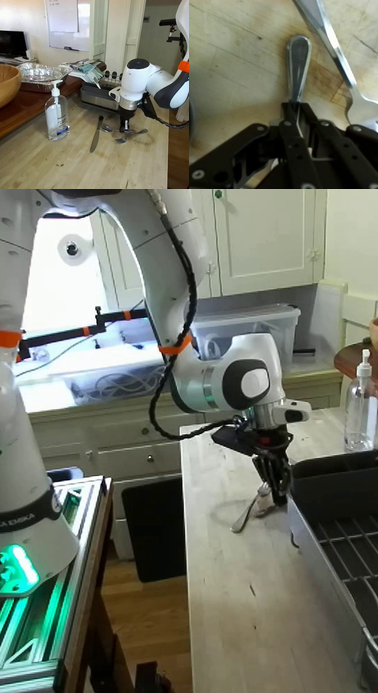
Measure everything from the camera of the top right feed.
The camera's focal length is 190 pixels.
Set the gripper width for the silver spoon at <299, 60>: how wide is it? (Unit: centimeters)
The silver spoon at <299, 60>: about 1.6 centimeters.
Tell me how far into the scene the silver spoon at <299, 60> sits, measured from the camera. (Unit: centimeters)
Roughly 15.5 centimeters.
